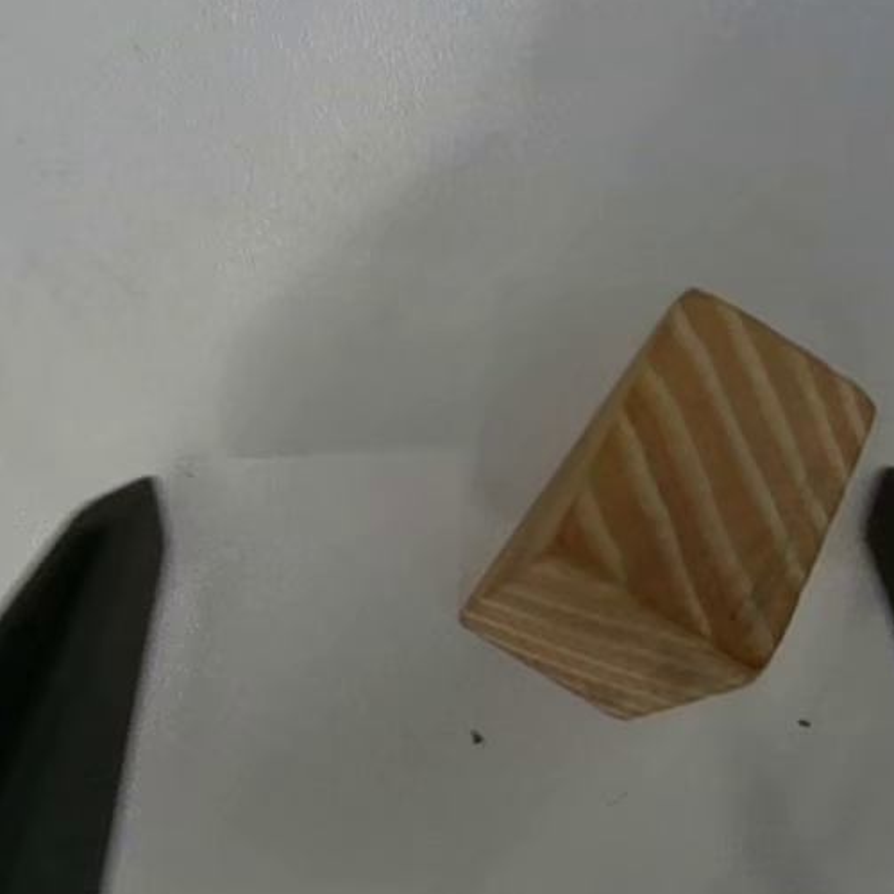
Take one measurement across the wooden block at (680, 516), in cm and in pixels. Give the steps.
True size ≈ 2.7 cm
Opposite edges: (573, 448), (802, 595)
Size in pixels = √((802 − 573)² + (595 − 448)²) = 272 px
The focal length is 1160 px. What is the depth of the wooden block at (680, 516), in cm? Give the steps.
Distance from the camera = focal length × true size / size in pixels = 1160 × 2.7 / 272 = 11.5 cm
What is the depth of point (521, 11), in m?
0.113
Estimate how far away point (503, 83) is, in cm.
11.6
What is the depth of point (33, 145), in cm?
12.6
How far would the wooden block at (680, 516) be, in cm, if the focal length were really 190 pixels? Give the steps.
Distance from the camera = focal length × true size / size in pixels = 190 × 2.7 / 272 = 1.9 cm
